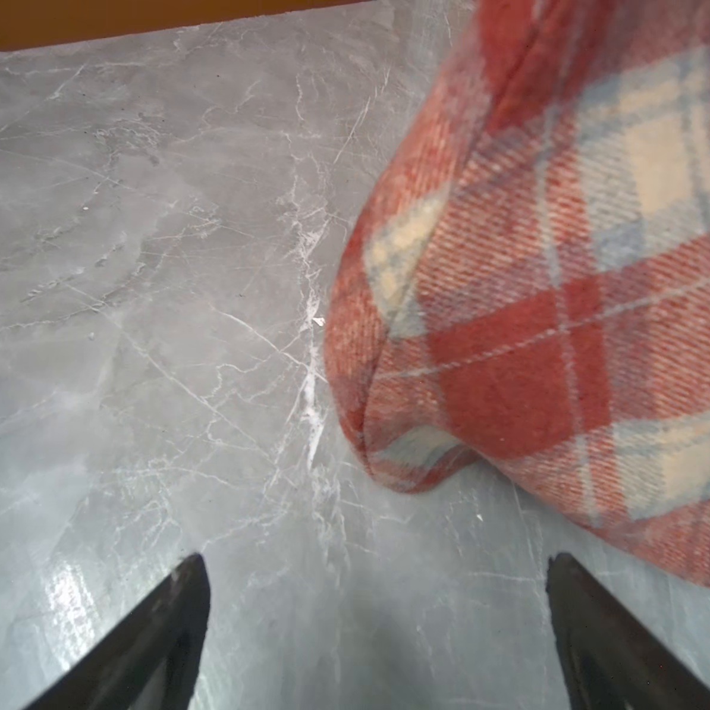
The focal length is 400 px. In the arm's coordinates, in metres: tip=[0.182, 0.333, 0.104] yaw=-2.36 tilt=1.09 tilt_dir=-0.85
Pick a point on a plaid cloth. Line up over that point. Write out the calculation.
Plaid cloth: at (631, 308)
Where the gripper would land: (350, 609)
Error right in the image ~ 0.060 m
Error up in the image ~ 0.050 m
Image right, in the arm's axes = (cos(yaw), sin(yaw)) = (cos(-2.36), sin(-2.36)) = (-0.710, -0.704)
Image up, in the arm's axes = (-sin(yaw), cos(yaw)) = (0.704, -0.710)
Move = error right * image right + error up * image up = 0.060 * (-0.710, -0.704) + 0.050 * (0.704, -0.710) = (-0.007, -0.078) m
Goal = tip + move = (0.182, 0.333) + (-0.007, -0.078) = (0.175, 0.255) m
Length of the move = sqrt((-0.007)**2 + (-0.078)**2) = 0.078 m
Lined up already (within 0.02 m)? 0.078 >= 0.02, so no
